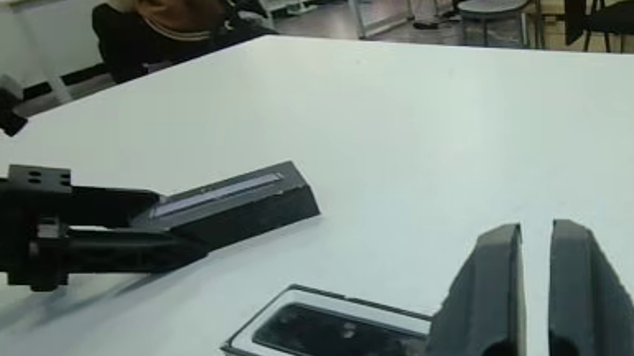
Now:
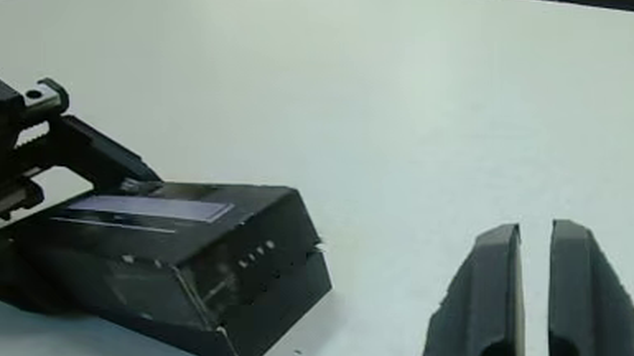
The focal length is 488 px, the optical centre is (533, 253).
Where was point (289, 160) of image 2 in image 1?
[405, 246]
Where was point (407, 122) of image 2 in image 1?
[496, 199]
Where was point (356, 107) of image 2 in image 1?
[449, 187]
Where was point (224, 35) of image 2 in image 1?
[315, 120]
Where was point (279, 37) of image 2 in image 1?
[363, 118]
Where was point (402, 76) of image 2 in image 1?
[481, 150]
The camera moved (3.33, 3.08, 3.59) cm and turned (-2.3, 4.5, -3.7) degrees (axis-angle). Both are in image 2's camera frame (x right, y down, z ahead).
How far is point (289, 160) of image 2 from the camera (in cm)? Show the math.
Same point in image 1: (405, 246)
Lens distortion: small
Without the rotation = (405, 246) rotated by (2.3, -4.5, 3.7) degrees = (364, 216)
Parallax in x = 364 − 289 = 75 px
Pixels from centre = 364 − 533 = -169 px
Depth = (focal length × move right − pixels from centre × move ahead) ÷ parallax = (488 × 3.33 − (-169) × 3.59) ÷ 75 = (1625.04 − (-606.71)) ÷ 75 = 2231.75 ÷ 75 = 29.8 cm
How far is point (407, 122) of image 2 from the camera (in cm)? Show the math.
Same point in image 1: (496, 199)
Lens distortion: small
Without the rotation = (496, 199) rotated by (2.3, -4.5, 3.7) degrees = (461, 175)
Parallax in x = 461 − 407 = 54 px
Pixels from centre = 461 − 533 = -72 px
Depth = (focal length × move right − pixels from centre × move ahead) ÷ parallax = (488 × 3.33 − (-72) × 3.59) ÷ 54 = (1625.04 − (-258.48)) ÷ 54 = 1883.52 ÷ 54 = 34.9 cm
